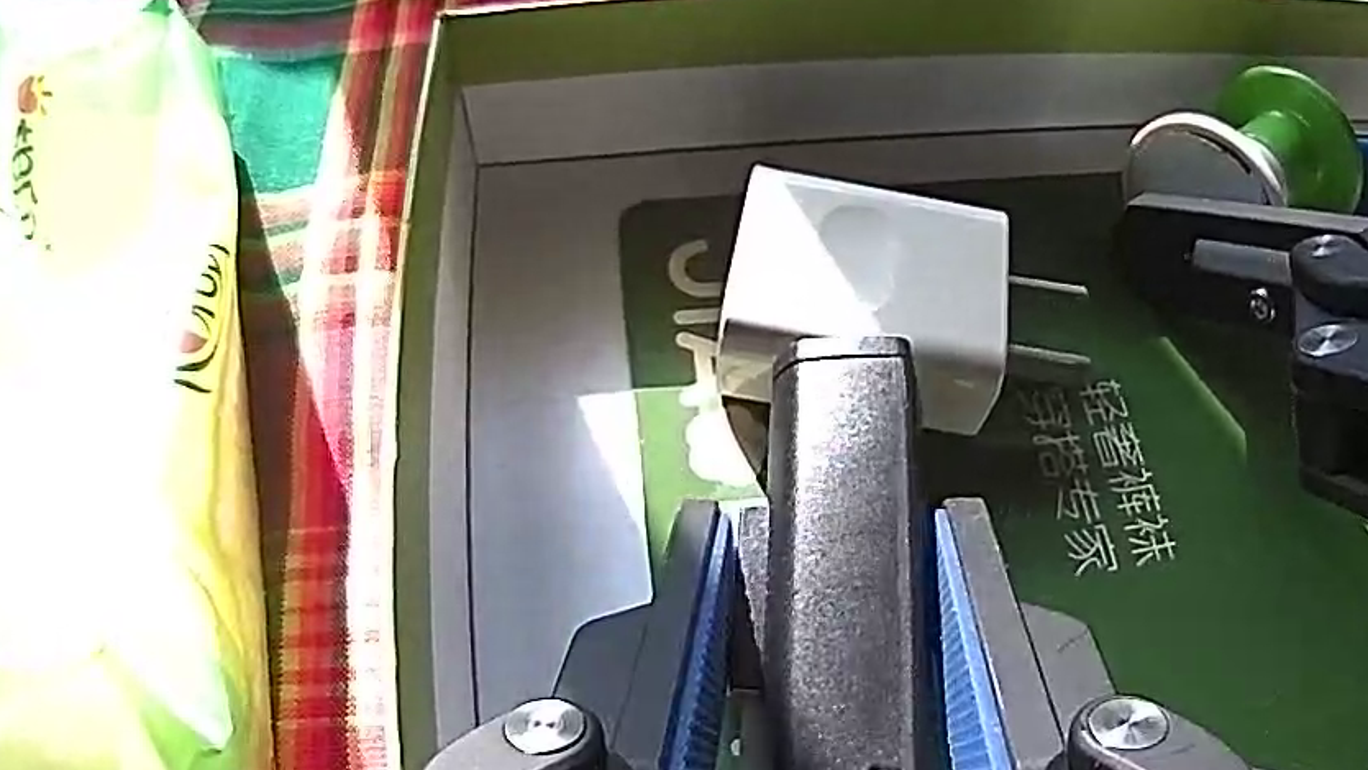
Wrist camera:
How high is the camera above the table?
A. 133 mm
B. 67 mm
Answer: A.
